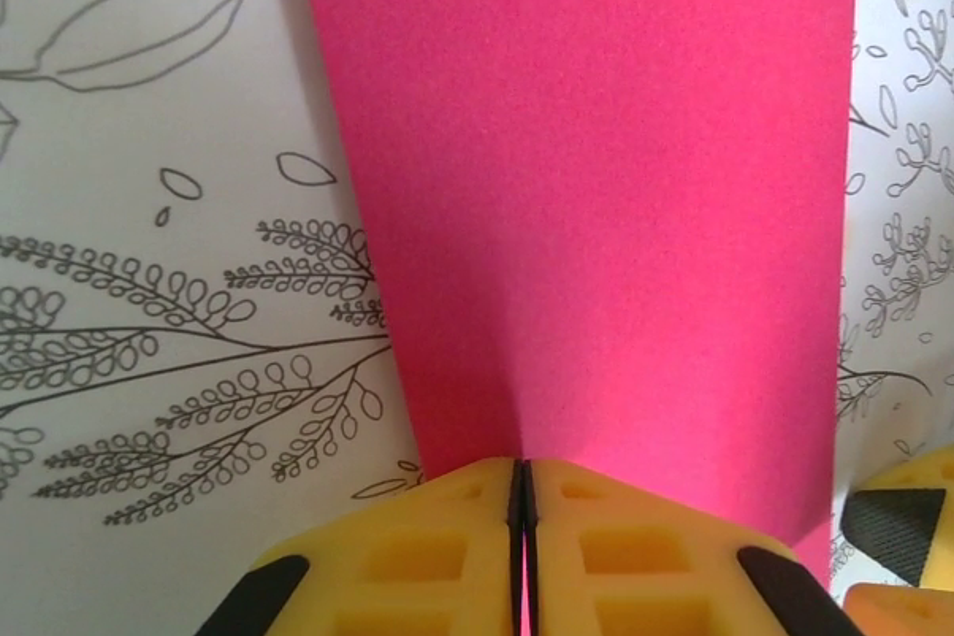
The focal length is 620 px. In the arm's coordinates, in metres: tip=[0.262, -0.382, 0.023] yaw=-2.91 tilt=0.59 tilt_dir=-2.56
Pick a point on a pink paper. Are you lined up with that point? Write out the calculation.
Pink paper: pixel (590, 70)
Going straight down, the gripper lands at: (504, 465)
Offset right in the picture ≈ 0.014 m
Offset up in the picture ≈ 0.060 m
Picture right, in the arm's axes = (cos(yaw), sin(yaw)) = (cos(-2.91), sin(-2.91)) = (-0.973, -0.230)
Picture up, in the arm's axes = (-sin(yaw), cos(yaw)) = (0.230, -0.973)
Move = offset right · picture right + offset up · picture up = 0.014 · (-0.973, -0.230) + 0.060 · (0.230, -0.973) = (0.000, -0.062) m
Target = tip + move = (0.262, -0.382) + (0.000, -0.062) = (0.262, -0.444) m
Length of the move = √(0.000² + (-0.062)²) = 0.062 m
Lined up (within 0.02 m)? 0.062 ≥ 0.02, so no
